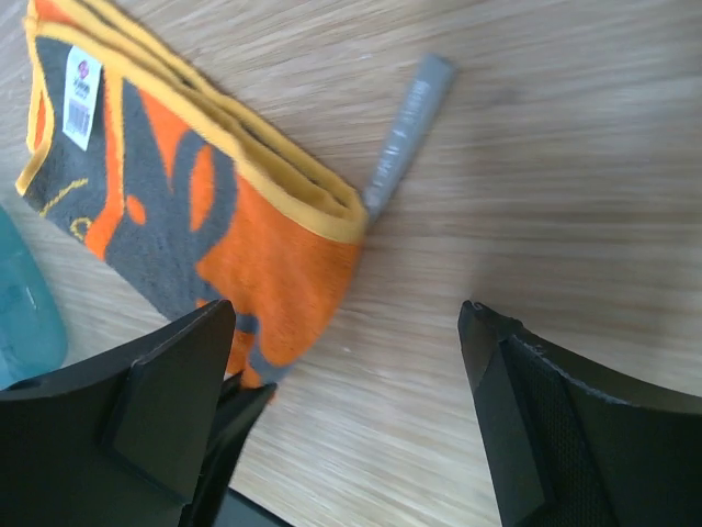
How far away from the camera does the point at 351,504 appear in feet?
0.756

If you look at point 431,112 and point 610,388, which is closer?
point 610,388

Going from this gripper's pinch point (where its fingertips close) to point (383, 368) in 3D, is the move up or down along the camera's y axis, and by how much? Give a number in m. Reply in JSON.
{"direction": "down", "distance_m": 0.027}

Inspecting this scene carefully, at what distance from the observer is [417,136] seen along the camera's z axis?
0.143 m

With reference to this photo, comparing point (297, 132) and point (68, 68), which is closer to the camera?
point (297, 132)

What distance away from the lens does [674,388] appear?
0.119 meters

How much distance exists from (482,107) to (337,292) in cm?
8.6

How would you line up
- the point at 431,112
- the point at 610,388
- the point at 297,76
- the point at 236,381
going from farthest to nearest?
the point at 236,381, the point at 297,76, the point at 431,112, the point at 610,388

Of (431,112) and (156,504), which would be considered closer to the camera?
(156,504)

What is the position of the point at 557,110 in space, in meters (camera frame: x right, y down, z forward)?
(0.056, -0.042, 0.116)

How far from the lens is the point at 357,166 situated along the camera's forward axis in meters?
0.161

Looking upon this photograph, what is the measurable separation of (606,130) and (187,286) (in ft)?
0.673

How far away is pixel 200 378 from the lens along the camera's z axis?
11.9cm

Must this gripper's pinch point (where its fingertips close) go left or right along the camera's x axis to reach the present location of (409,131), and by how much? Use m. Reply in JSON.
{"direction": "right", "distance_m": 0.022}

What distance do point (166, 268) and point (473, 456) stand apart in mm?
185

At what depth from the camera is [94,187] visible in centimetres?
26.3

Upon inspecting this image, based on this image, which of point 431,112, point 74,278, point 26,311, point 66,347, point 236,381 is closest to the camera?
point 431,112

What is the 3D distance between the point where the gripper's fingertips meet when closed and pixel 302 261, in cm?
3.3

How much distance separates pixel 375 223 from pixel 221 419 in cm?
10.9

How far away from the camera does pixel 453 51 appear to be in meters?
0.128

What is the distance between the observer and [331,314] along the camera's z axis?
0.178m

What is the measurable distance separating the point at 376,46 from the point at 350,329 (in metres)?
0.112

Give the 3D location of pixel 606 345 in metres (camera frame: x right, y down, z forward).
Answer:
(0.075, 0.024, 0.127)

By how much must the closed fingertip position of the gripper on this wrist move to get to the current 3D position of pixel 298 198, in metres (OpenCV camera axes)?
(-0.018, -0.043, 0.019)

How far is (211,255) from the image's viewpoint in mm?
212

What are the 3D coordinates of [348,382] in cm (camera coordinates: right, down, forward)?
(-0.2, 5.6, 20.1)

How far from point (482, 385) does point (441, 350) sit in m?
0.035
